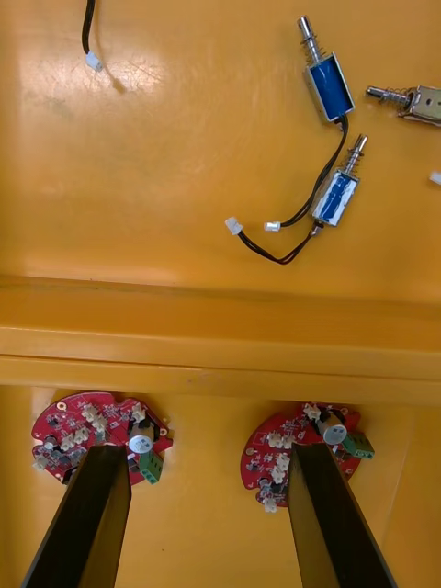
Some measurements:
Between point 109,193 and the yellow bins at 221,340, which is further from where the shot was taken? Probably point 109,193.
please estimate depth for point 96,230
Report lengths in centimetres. Maybe 21.8 cm.
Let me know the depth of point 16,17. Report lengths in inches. Depth: 7.3 in.
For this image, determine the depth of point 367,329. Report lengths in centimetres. It's about 18.9 cm away.
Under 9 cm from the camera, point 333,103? no
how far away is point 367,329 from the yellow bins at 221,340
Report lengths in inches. About 3.1 in.
